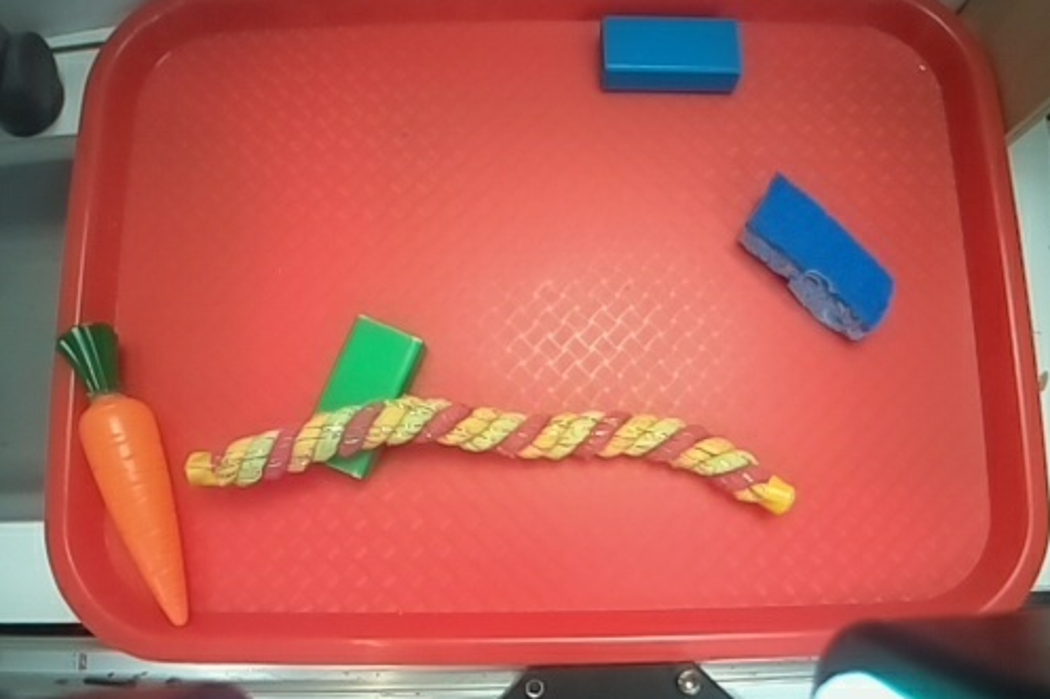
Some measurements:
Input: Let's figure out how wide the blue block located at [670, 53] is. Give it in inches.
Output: Something like 1.3 in.
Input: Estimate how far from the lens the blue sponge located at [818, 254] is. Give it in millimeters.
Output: 281 mm, roughly.
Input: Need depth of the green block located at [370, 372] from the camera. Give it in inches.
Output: It's 10.8 in away.
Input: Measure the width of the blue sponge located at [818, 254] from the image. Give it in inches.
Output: I'd say 1.2 in.
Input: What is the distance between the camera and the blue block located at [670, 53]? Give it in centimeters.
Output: Depth: 29.4 cm.
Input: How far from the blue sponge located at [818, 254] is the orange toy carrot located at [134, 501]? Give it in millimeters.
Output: About 288 mm apart.
